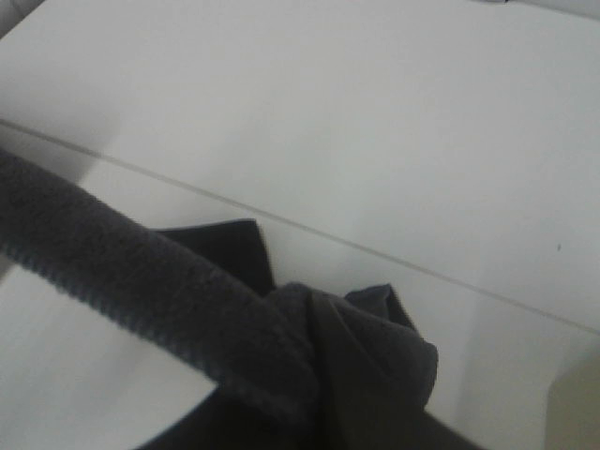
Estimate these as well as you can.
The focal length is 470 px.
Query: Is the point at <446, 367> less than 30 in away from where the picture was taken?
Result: yes
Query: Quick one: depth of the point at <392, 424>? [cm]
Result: It's 6.6 cm away.
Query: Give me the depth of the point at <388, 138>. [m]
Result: The point at <388, 138> sits about 0.674 m away.
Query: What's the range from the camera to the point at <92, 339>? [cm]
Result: It's roughly 52.4 cm from the lens.
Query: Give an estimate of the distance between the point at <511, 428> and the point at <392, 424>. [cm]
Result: Just about 50.0 cm.
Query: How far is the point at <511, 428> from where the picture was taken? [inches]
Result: Close to 18.9 in.
